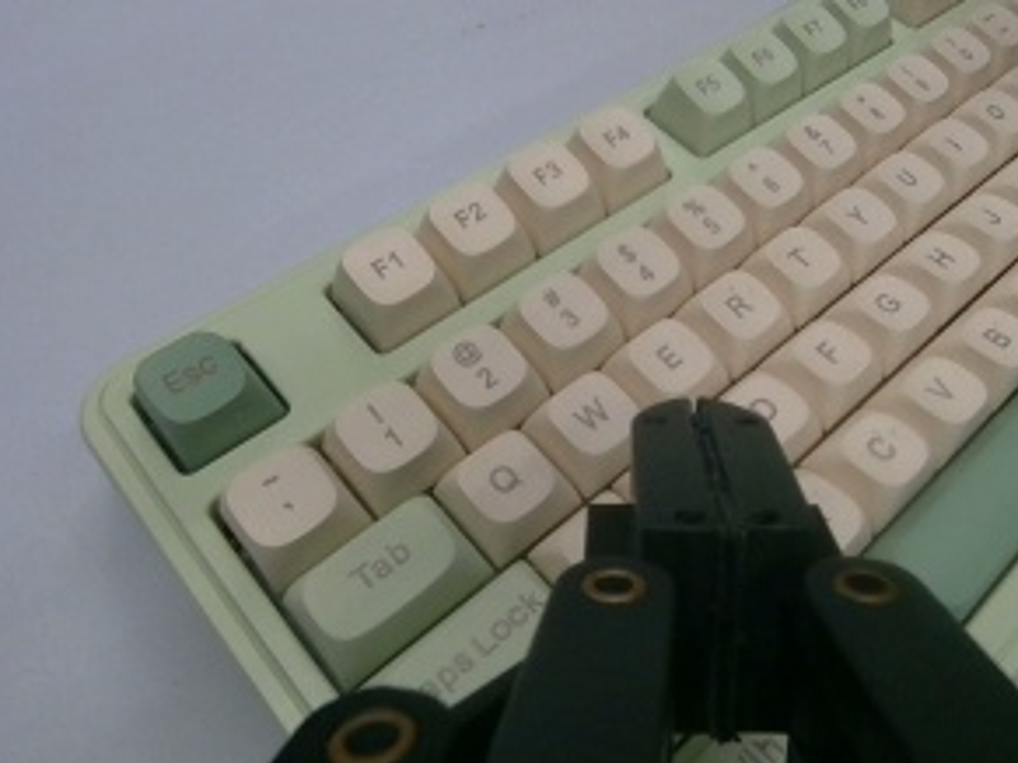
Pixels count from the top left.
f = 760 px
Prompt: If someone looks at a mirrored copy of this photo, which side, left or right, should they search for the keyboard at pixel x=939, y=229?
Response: Left.

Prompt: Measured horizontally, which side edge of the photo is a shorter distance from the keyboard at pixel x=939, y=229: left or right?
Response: Right.

